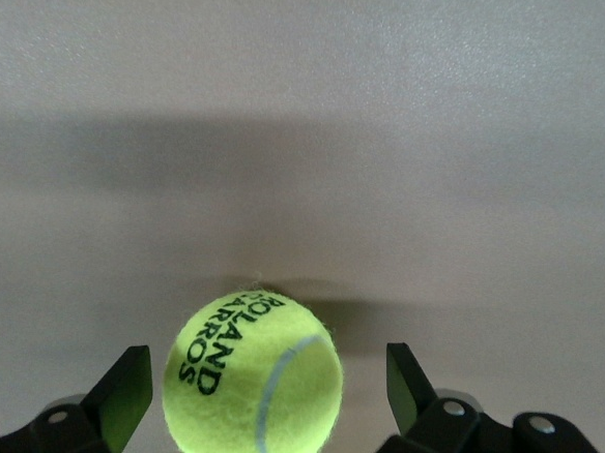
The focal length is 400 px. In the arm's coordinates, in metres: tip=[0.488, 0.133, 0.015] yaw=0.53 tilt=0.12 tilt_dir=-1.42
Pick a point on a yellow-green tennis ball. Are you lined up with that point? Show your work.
Yellow-green tennis ball: at (254, 383)
Spot straight below the gripper: (273, 325)
Offset right in the picture ≈ 0.000 m
Offset up in the picture ≈ 0.020 m (measured parallel to the ground, though from here the point appears below the landing spot)
Picture right, in the arm's axes = (cos(yaw), sin(yaw)) = (cos(0.53), sin(0.53)) = (0.863, 0.506)
Picture up, in the arm's axes = (-sin(yaw), cos(yaw)) = (-0.506, 0.863)
Move = offset right · picture right + offset up · picture up = 0.000 · (0.863, 0.506) + 0.020 · (-0.506, 0.863) = (-0.010, 0.017) m
Target = tip + move = (0.488, 0.133) + (-0.010, 0.017) = (0.478, 0.150) m
Distance to move = √((-0.010)² + 0.017²) = 0.01972 m
Lined up (within 0.02 m)? 0.01972 < 0.02, so yes
